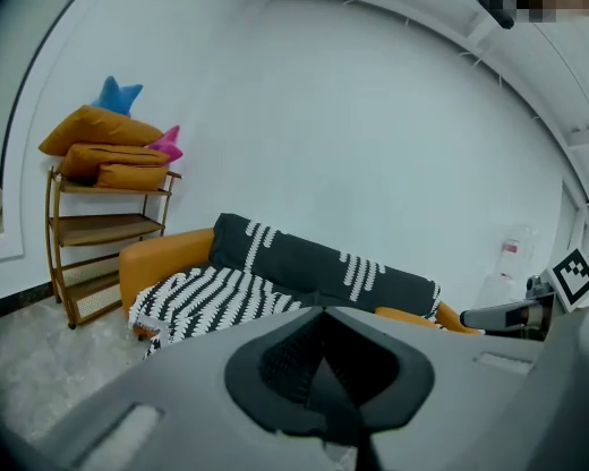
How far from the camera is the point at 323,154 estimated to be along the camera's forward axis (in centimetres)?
96.6

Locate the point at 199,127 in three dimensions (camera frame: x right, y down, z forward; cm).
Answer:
(-70.3, -76.2, 104.5)

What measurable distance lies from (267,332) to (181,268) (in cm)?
87.8

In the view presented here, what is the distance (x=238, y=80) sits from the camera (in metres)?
0.965

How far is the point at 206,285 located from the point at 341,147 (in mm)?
1049

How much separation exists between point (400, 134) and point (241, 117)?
106.5 centimetres

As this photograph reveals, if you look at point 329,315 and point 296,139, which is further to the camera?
point 296,139

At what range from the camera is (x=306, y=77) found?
0.907m

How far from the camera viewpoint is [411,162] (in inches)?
34.99

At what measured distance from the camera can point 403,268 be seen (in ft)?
3.199

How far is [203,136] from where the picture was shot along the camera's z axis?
1.050m

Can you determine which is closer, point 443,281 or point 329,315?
point 329,315

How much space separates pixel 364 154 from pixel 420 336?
109.2 centimetres

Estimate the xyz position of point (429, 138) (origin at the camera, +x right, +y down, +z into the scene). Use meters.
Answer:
(0.907, -0.665, 0.842)

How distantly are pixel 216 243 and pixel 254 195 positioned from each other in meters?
0.372

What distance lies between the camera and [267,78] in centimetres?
94.0

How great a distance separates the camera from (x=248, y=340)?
0.237 ft

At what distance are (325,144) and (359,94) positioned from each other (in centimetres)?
45.2

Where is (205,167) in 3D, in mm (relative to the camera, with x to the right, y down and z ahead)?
(-619, -460, 1078)

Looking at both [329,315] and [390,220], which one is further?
[390,220]

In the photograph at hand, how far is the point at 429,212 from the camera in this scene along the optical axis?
0.910 metres
